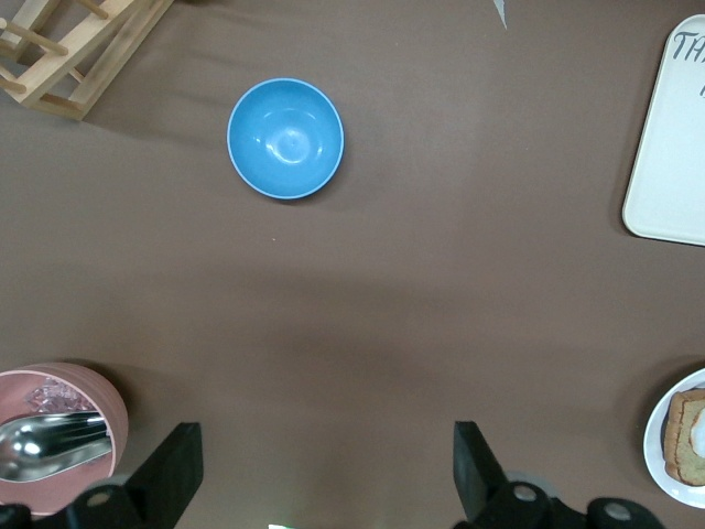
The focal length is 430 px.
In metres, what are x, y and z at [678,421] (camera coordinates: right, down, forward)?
(0.429, 0.203, 0.563)

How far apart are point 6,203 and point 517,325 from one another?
700mm

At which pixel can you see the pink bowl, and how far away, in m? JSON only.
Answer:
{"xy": [77, 473], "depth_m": 0.579}

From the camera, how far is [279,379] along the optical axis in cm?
59.9

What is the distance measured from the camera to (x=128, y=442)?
24.42 inches

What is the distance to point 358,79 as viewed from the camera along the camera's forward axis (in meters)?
0.524

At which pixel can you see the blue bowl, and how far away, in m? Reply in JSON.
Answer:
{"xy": [286, 139], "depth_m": 0.524}

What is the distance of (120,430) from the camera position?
0.549 meters

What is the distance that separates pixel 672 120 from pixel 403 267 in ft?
1.242

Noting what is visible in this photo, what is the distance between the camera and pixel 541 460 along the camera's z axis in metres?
0.617

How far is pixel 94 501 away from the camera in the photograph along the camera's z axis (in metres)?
0.102

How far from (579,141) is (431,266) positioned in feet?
0.797

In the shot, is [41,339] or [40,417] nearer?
[40,417]

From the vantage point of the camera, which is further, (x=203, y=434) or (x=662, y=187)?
(x=203, y=434)

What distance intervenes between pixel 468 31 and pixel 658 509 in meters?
0.726

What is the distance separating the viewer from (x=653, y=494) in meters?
0.625

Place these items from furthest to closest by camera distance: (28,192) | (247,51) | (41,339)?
(41,339)
(28,192)
(247,51)

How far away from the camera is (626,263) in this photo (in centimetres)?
56.3

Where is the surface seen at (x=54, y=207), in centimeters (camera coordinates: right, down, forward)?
(-39.7, -8.1, 55.7)
